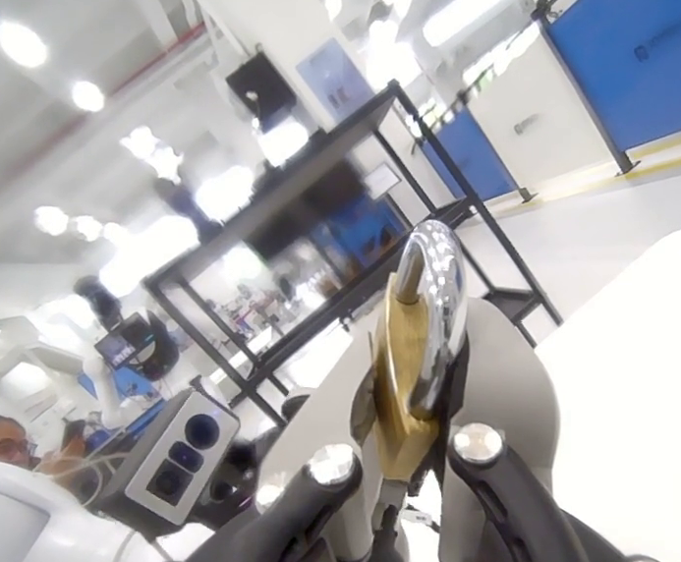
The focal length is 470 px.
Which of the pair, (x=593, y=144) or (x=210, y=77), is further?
(x=210, y=77)

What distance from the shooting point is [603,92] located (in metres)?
2.68

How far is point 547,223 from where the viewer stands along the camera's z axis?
3450 mm

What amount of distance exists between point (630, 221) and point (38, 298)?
5.26 metres

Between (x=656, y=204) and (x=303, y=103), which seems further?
(x=303, y=103)

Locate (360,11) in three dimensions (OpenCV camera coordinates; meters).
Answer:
(0.223, -2.767, 5.167)

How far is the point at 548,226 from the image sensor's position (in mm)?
3335

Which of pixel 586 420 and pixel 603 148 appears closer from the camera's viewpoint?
pixel 586 420

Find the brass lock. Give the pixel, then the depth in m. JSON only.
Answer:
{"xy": [396, 381], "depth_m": 0.101}

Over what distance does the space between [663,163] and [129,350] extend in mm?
2917

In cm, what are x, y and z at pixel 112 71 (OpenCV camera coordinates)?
(-195.6, -181.5, 464.0)

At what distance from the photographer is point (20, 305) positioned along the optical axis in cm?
491.9

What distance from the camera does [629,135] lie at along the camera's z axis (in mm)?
2717

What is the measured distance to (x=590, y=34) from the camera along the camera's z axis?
8.147 feet

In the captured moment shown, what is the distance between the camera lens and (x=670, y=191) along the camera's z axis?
7.231 ft

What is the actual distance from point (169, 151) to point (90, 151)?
70.0 cm

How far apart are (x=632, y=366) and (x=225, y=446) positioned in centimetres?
39.5

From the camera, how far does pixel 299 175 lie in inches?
50.23
